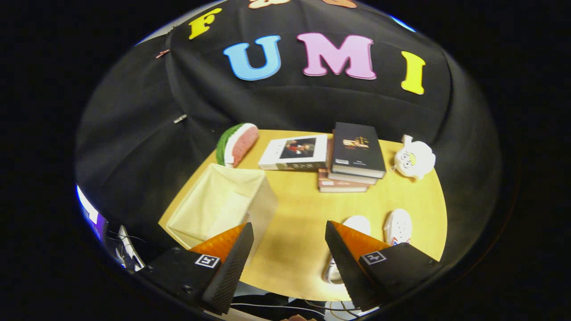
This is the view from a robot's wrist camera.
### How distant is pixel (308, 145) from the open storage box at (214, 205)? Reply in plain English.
44.1 centimetres

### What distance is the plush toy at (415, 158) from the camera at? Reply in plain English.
It's about 40.8 centimetres away.

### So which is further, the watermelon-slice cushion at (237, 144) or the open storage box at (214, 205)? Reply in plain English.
The watermelon-slice cushion lies farther out.

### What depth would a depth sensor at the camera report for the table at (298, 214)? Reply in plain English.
Roughly 43.8 centimetres from the viewpoint.

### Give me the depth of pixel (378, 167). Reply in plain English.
Roughly 37.2 centimetres from the viewpoint.

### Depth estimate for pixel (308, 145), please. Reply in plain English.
Looks like 57.8 centimetres.

